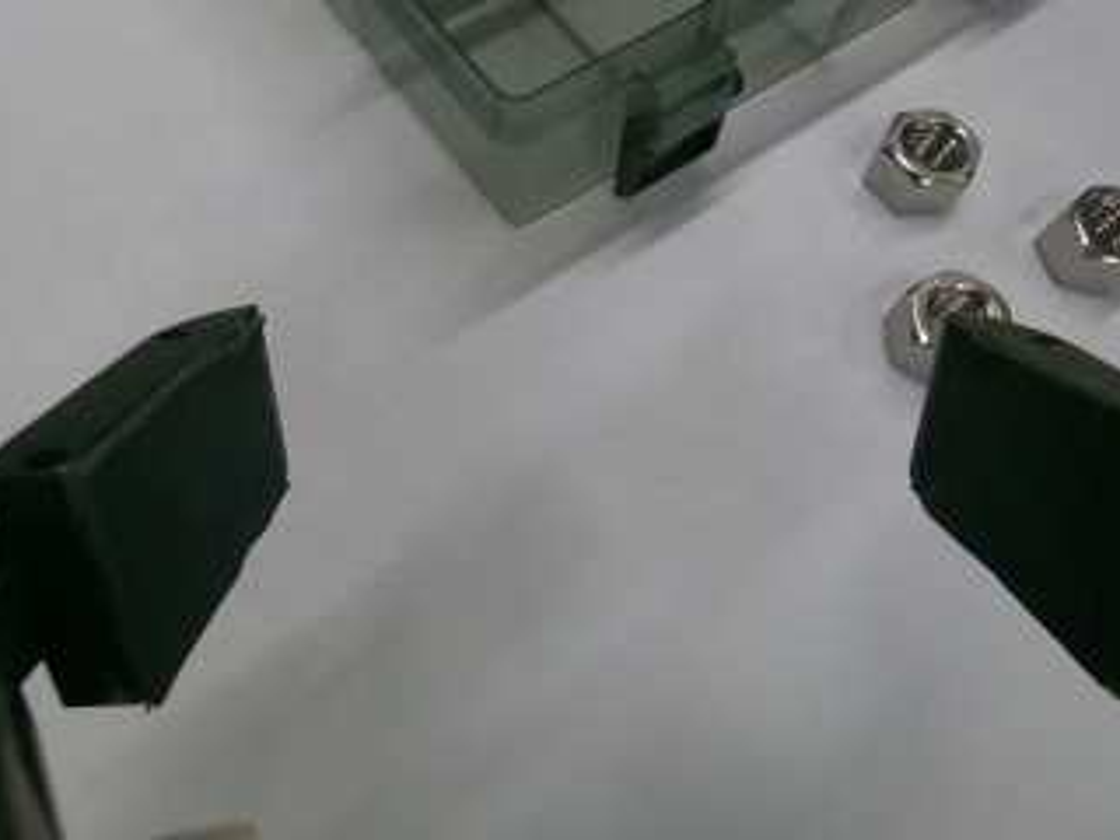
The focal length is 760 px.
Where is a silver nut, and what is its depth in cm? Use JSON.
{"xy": [950, 292], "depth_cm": 15.8}
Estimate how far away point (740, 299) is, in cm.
16.6
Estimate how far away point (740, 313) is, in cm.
16.5
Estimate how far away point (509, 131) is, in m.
0.138
